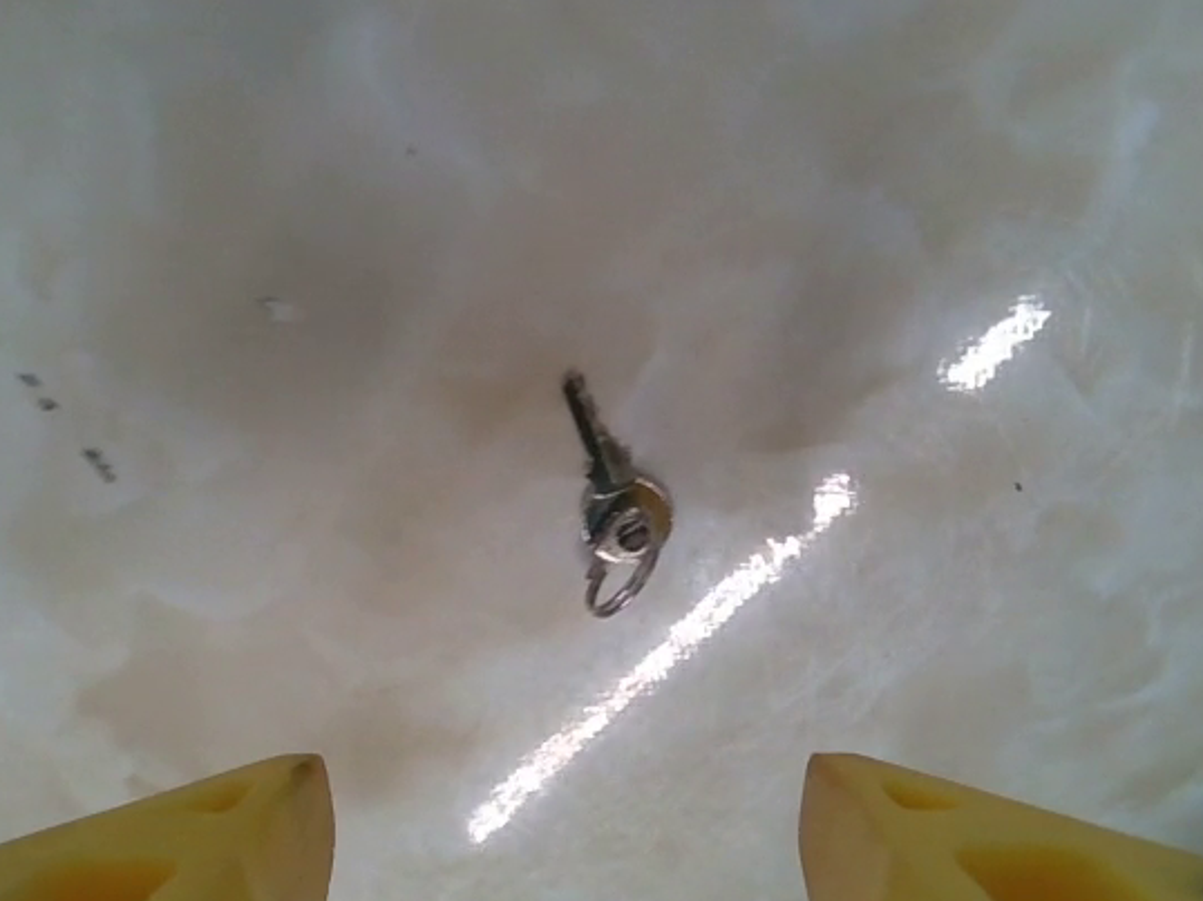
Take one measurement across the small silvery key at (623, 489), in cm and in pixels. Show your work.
Physical span ≈ 1.2 cm
Edges: (584, 494), (659, 486)
Span in the image = √((659 - 584)² + (494 - 486)²) = 75 px
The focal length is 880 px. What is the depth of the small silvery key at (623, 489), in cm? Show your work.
Distance = focal length × physical span / span in the image = 880 × 1.2 / 75 = 14.1 cm
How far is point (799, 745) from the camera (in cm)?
14.6
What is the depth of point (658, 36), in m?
0.113
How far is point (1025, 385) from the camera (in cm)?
12.5
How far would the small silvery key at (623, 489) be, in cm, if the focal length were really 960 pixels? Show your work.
Distance = focal length × physical span / span in the image = 960 × 1.2 / 75 = 15.4 cm
